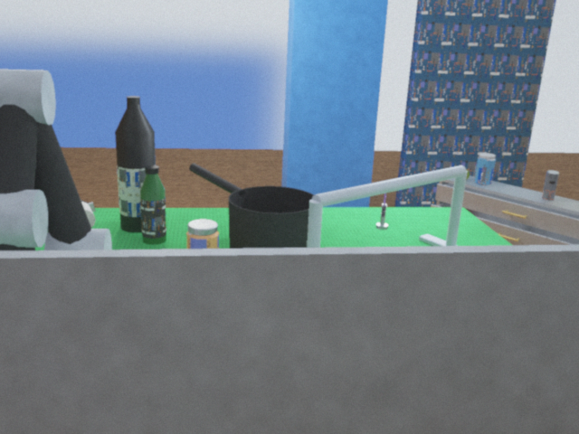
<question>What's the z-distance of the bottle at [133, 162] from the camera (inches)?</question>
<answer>roughly 50.9 inches</answer>
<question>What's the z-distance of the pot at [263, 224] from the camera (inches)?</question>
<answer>roughly 46.6 inches</answer>
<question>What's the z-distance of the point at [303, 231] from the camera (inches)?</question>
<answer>roughly 47.8 inches</answer>
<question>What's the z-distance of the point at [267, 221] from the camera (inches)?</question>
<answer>roughly 46.4 inches</answer>
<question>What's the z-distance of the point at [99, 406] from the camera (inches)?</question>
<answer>roughly 27.6 inches</answer>
